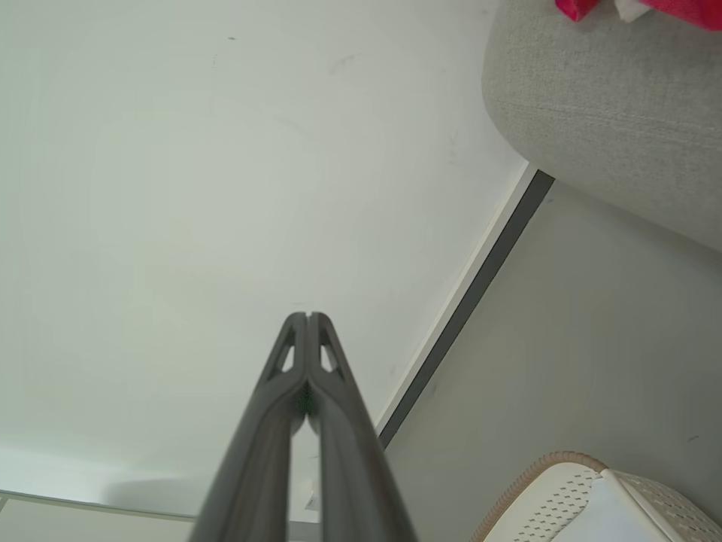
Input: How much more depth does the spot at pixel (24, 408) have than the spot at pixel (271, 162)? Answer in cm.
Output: 12.1 centimetres
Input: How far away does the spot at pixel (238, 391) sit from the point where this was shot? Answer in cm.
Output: 83.2 centimetres
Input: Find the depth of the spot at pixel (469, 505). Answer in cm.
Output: 69.3 centimetres
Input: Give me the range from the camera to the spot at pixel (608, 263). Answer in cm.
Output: 59.3 centimetres
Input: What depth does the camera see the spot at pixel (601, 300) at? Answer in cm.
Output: 58.7 centimetres
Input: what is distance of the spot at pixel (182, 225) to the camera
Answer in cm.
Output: 63.3 centimetres
